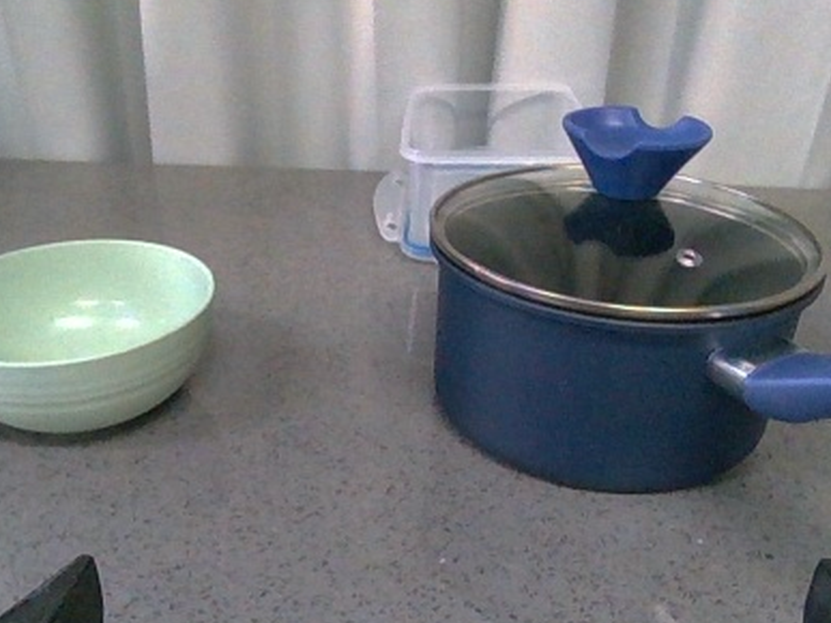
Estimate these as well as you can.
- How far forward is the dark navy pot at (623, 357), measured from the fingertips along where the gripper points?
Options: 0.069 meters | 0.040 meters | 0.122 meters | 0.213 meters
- 0.213 meters
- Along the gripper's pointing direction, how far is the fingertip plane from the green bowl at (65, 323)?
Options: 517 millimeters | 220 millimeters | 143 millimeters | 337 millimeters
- 337 millimeters
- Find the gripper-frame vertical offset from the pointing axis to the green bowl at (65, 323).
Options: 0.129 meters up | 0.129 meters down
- 0.129 meters down
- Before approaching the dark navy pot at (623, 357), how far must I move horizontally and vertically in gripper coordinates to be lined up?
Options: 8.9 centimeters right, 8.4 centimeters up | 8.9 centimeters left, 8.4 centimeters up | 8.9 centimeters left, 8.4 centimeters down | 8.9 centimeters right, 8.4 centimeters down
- 8.9 centimeters right, 8.4 centimeters down
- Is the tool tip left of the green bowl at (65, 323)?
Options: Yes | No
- No
